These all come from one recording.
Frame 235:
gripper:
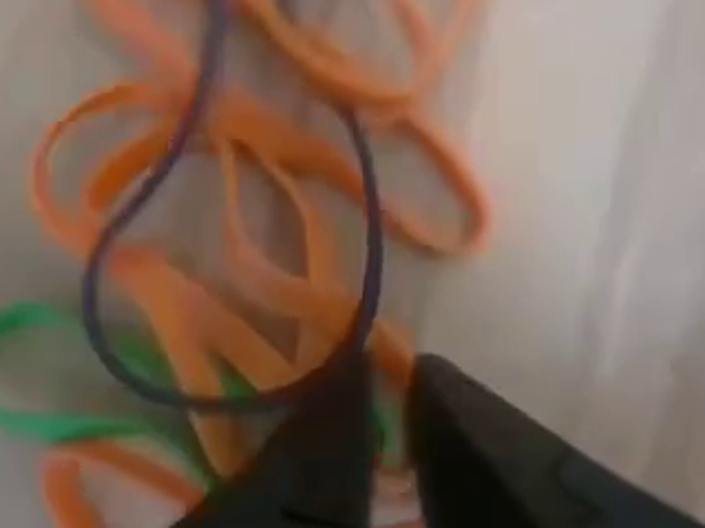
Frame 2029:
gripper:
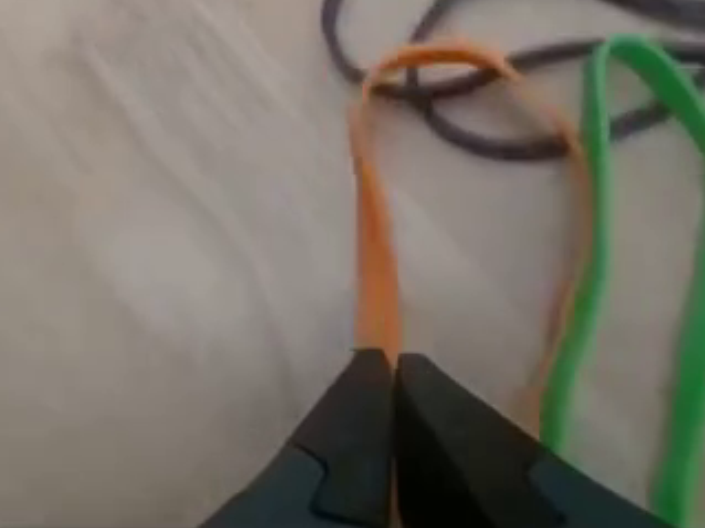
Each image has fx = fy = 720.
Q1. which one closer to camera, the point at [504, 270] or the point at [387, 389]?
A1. The point at [387, 389].

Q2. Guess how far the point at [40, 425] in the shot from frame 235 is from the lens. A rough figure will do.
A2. 121 millimetres.

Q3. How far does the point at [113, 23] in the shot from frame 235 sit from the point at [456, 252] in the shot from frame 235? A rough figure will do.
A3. 69 millimetres.

